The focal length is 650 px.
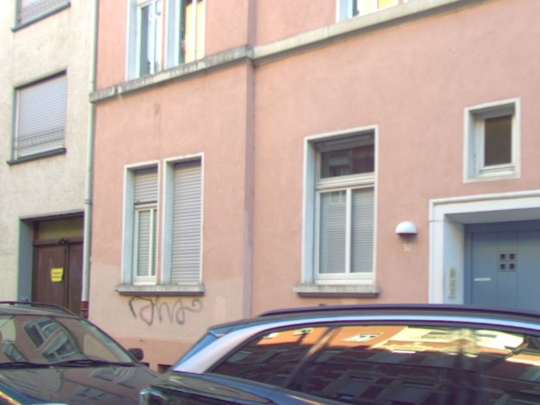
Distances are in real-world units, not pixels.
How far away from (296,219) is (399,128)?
1.86 m

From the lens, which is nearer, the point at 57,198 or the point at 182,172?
the point at 182,172

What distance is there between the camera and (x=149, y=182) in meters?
11.1

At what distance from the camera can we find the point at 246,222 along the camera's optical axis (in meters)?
9.28

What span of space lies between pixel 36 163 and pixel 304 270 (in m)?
7.31

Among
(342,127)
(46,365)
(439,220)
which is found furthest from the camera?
(342,127)

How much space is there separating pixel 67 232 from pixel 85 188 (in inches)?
62.1

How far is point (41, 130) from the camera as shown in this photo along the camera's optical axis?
45.8 feet

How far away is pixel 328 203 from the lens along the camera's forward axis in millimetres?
8846

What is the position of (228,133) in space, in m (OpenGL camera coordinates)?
(-0.56, 0.95, -9.68)

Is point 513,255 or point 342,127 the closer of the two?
point 513,255

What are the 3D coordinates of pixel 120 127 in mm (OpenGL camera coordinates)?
(-2451, 1193, -11583)

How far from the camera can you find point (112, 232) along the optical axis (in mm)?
11407

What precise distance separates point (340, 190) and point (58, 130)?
7045 millimetres

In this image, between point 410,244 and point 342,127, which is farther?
point 342,127

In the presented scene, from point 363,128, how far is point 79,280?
7.05 meters

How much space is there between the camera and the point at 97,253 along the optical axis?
38.3 ft

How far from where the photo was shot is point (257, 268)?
919cm

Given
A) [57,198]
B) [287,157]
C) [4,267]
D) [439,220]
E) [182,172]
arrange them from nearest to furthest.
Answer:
[439,220] < [287,157] < [182,172] < [57,198] < [4,267]

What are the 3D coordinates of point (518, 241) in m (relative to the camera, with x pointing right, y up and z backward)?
(2.78, -0.41, -7.06)

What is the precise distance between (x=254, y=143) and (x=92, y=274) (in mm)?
4079

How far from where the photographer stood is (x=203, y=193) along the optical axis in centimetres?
991

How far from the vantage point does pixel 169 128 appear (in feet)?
34.8
